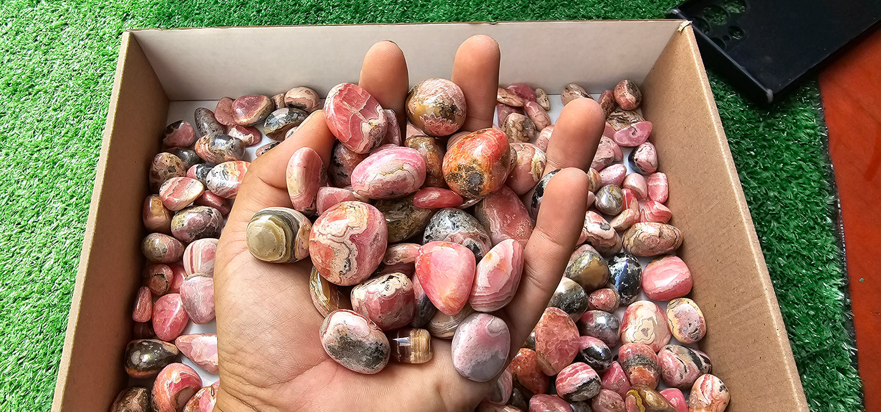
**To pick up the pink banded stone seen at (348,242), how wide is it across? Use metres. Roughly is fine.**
0.03 metres

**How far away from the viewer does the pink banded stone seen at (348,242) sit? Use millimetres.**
269 millimetres

